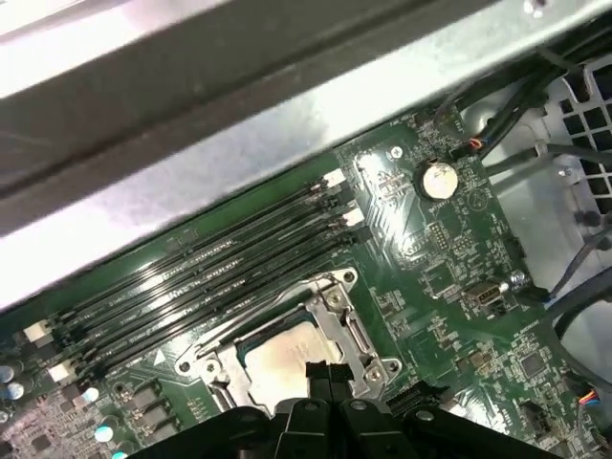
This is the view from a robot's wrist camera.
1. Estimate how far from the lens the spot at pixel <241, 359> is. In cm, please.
about 18.8 cm
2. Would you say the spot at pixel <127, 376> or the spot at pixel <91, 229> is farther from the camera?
the spot at pixel <127, 376>
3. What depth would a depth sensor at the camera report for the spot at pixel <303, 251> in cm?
about 19.5 cm
